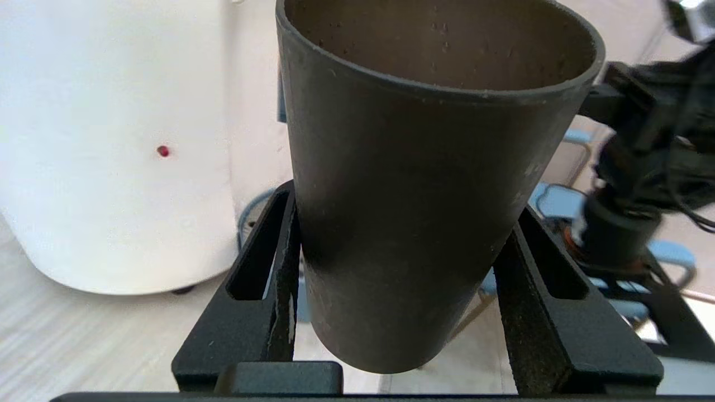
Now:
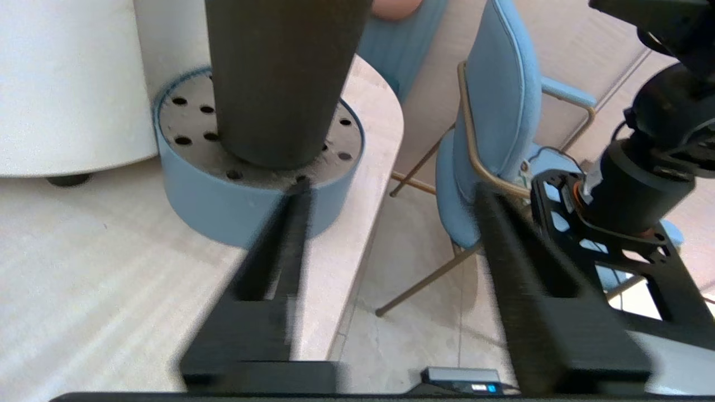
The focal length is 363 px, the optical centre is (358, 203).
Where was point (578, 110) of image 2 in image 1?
[576, 147]
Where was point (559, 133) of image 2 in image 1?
[564, 168]
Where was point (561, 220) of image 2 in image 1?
hidden
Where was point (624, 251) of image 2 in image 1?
[620, 283]
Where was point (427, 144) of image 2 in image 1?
hidden
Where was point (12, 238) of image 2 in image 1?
[155, 336]
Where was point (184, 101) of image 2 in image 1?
[254, 223]
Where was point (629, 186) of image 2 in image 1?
[608, 229]
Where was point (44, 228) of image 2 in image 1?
[173, 325]
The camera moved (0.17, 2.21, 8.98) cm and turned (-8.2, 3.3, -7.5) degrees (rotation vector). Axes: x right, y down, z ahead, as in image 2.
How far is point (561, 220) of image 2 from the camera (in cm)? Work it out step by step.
Same point in image 1: hidden, so can't triangulate
Depth ≈ 41.1 cm
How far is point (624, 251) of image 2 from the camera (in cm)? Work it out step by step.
Same point in image 1: (620, 283)
Lens distortion: small
Without the rotation = (620, 283) rotated by (8.2, -3.3, 7.5) degrees = (575, 258)
Disparity in x = 575 - 624 = -49 px
Pixels from centre = 575 - 358 = 217 px
Depth = (focal length * move right - pixels from centre * move ahead) / disparity = (363 * 0.17 - 217 * 8.98) / (-49) = (61.71 - 1948.66) / (-49) = -1886.95 / (-49) = 38.5 cm
